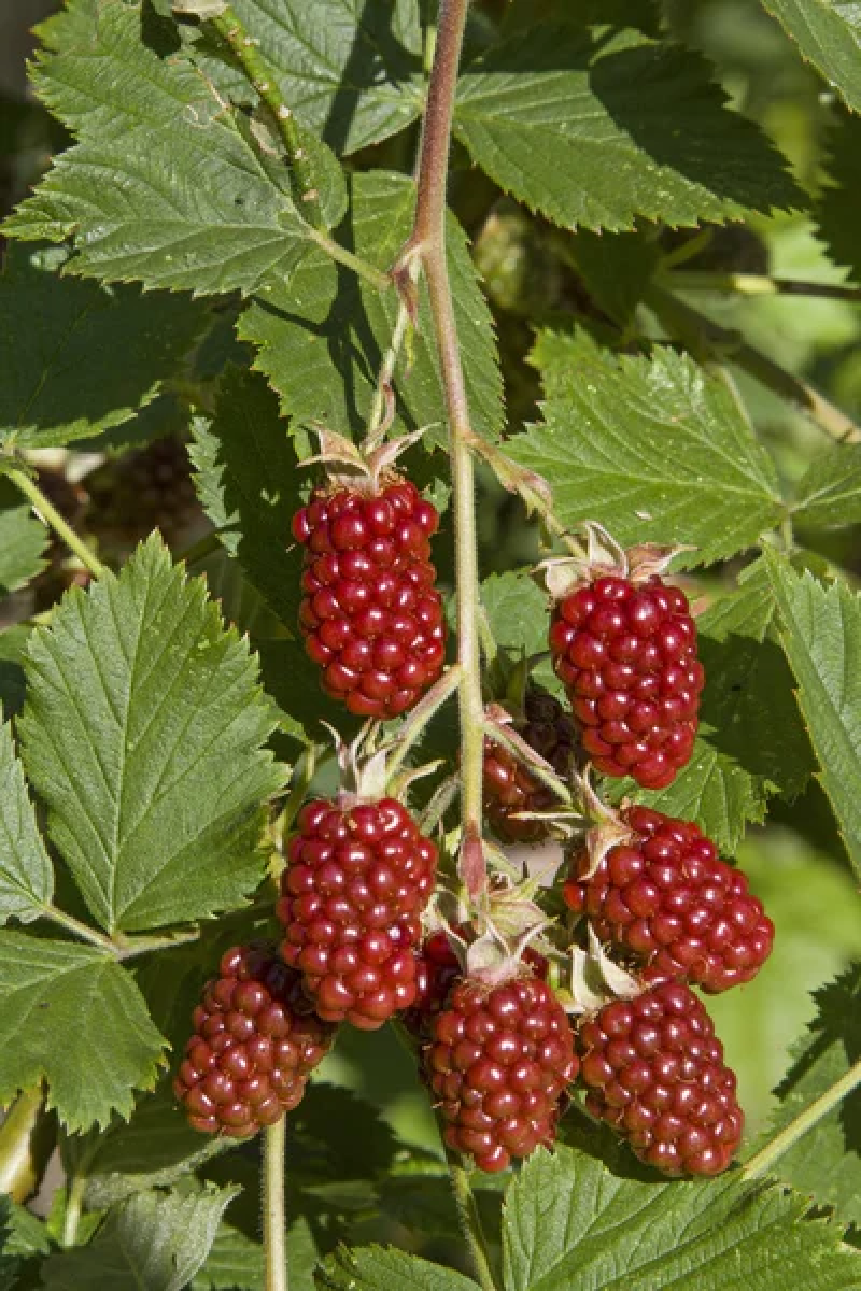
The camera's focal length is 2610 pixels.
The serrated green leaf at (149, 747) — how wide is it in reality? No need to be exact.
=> 4 centimetres
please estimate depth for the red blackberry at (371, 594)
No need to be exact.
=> 34 centimetres
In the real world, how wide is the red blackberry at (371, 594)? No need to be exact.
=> 2 centimetres
